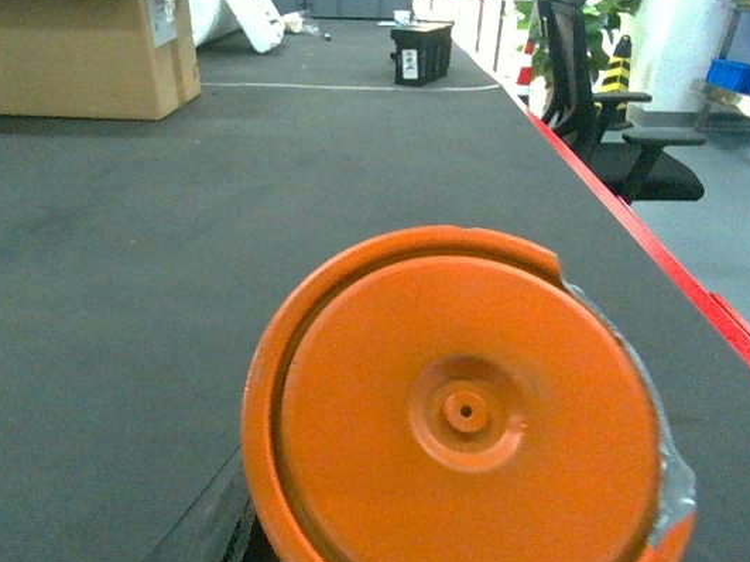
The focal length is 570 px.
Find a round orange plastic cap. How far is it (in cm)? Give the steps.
Location: (451, 429)
Endpoints: (243, 425), (657, 425)
Span in pixels = 657 - 243 = 414 px
Actual span: about 4.8 cm
Depth = focal length * actual span / span in pixels = 570 * 4.8 / 414 = 6.6 cm
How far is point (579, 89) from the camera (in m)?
1.834
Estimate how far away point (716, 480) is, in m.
0.387
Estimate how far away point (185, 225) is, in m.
0.738
